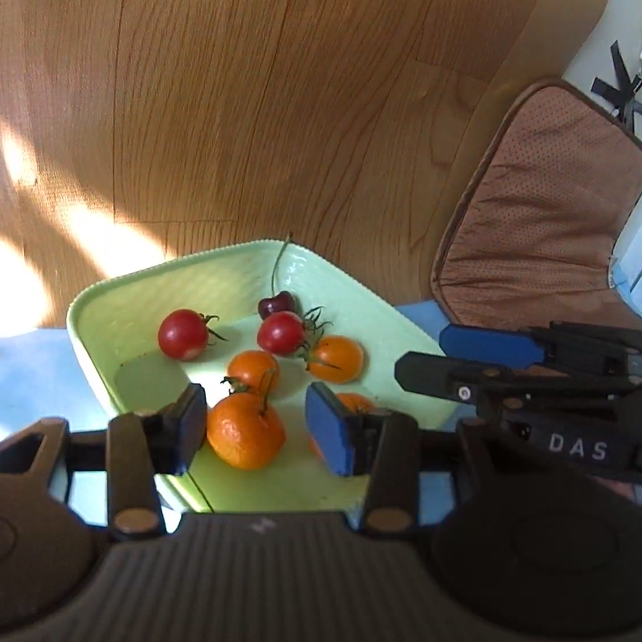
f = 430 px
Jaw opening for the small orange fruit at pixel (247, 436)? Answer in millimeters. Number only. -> 35
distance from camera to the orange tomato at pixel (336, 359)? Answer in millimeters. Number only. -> 253
